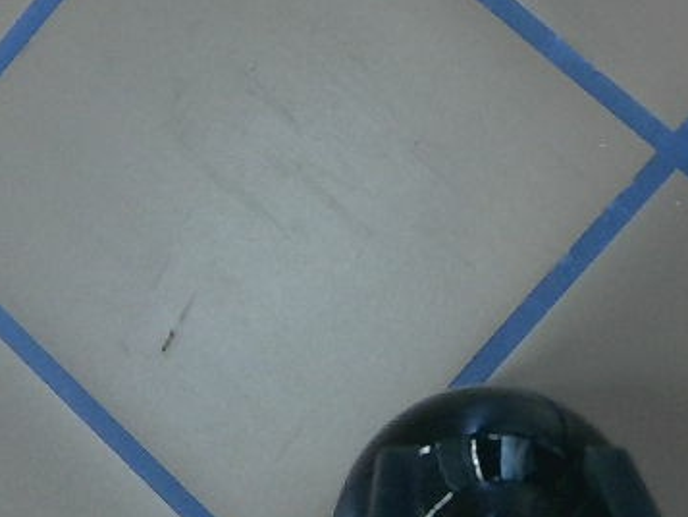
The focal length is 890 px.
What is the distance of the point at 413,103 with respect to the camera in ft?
1.168

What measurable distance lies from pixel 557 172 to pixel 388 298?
0.276 ft

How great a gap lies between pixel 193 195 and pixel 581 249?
0.526 ft

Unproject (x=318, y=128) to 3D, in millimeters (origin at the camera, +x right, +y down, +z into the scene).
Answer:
(-10, -53, 365)

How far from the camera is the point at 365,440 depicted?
365 millimetres

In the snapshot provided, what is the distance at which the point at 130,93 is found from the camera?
0.384m

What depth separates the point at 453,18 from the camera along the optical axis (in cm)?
35.1

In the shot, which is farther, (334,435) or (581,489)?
(334,435)

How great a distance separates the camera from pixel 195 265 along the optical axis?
1.245 feet

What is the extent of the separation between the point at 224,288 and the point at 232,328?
0.055 feet

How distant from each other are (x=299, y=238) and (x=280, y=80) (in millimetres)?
66

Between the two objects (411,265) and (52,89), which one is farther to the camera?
(52,89)

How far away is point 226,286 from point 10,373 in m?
0.102

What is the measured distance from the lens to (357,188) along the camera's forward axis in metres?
0.363

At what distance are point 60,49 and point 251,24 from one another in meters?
0.085

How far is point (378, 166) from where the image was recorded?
0.360 m

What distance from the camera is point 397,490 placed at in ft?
0.477

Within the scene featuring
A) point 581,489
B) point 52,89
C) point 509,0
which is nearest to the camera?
point 581,489

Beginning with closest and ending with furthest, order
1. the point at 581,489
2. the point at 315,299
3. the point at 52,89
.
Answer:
the point at 581,489 < the point at 315,299 < the point at 52,89

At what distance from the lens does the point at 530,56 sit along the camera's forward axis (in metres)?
0.344

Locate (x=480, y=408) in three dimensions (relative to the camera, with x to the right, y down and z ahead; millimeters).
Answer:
(30, 32, 196)

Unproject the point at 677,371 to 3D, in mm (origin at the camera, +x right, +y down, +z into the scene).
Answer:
(128, 44, 336)

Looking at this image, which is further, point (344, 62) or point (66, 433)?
point (66, 433)
